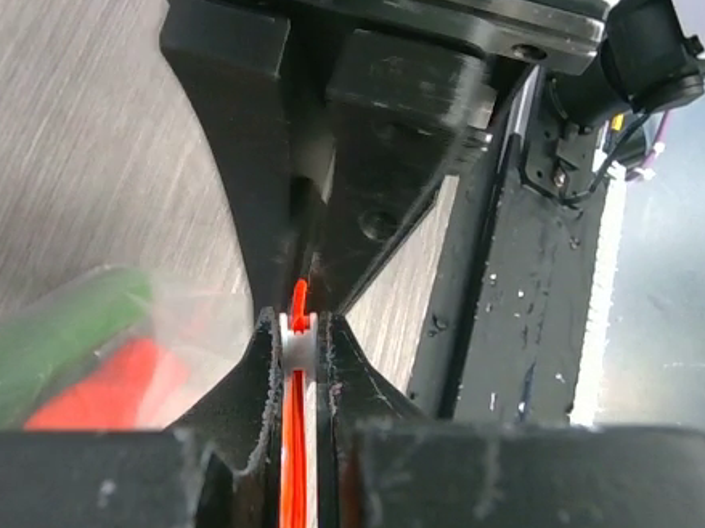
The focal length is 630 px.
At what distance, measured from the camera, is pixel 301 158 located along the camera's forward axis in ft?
0.439

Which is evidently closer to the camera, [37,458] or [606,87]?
[37,458]

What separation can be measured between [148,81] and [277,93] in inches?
12.69

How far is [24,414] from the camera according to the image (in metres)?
0.326

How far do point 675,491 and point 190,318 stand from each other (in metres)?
0.365

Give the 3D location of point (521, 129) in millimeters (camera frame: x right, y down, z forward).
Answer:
(142, -114, 536)

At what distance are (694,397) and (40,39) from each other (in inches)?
23.18

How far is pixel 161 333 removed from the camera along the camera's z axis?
37.0 centimetres

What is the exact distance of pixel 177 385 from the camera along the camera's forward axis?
36.8 centimetres

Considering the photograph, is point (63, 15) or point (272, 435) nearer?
point (272, 435)

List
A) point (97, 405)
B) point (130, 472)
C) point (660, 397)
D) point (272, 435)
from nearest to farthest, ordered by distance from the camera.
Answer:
point (130, 472) → point (272, 435) → point (97, 405) → point (660, 397)

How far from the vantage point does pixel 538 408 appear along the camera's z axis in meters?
0.488

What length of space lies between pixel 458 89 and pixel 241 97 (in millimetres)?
39

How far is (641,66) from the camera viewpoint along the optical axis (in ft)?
1.523

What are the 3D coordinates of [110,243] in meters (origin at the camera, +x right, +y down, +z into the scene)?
(-0.143, -0.012, 0.365)

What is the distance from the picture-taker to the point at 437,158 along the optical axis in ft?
0.363

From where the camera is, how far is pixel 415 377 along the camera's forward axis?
1.483 feet

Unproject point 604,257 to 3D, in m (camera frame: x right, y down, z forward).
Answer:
(0.217, -0.006, 0.554)

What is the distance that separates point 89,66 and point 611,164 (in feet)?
1.466

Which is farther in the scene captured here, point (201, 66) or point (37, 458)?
point (201, 66)

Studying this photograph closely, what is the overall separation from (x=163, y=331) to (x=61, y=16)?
205mm

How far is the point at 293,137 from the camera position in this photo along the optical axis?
12.3cm

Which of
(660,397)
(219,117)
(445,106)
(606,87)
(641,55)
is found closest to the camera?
(445,106)
